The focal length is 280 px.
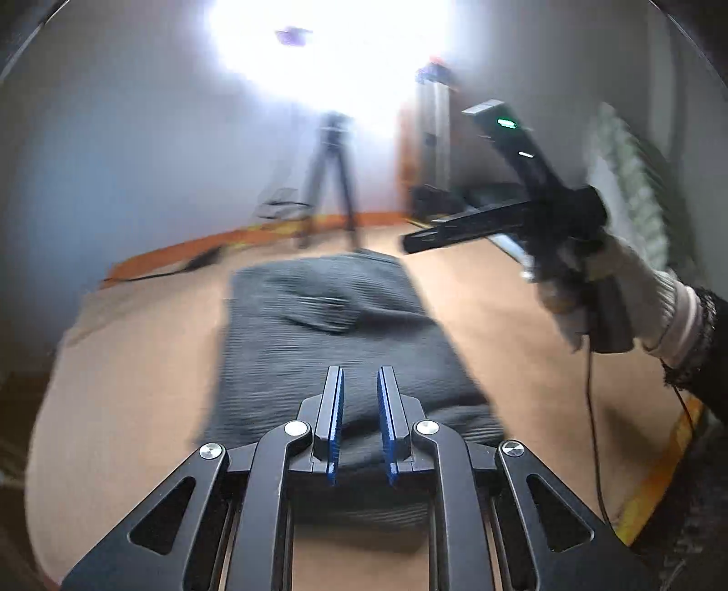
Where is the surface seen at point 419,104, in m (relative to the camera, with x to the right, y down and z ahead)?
(0.099, -0.328, 0.371)

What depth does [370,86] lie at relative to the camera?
355 mm

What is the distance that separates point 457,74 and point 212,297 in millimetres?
555

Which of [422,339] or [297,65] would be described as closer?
[422,339]

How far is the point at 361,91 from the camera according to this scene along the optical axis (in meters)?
0.36

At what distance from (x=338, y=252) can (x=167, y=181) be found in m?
0.32

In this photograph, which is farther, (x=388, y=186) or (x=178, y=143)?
(x=388, y=186)

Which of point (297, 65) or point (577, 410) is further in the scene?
point (297, 65)

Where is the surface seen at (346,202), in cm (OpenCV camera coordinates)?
(-1.8, -13.7, 36.7)

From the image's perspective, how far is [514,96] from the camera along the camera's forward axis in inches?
16.01

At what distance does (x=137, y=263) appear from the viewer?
0.38 metres

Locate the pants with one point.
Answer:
[337, 336]

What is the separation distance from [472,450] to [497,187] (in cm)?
54.9

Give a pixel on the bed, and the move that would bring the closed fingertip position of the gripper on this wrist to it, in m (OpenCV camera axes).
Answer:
(137, 363), offset (-0.235, 0.030, 0.092)

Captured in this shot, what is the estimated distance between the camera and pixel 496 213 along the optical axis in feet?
0.57

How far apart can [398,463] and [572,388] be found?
254 mm

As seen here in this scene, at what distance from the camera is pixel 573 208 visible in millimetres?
136

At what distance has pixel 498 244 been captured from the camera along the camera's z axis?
0.42 meters

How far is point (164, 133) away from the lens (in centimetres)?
30.6
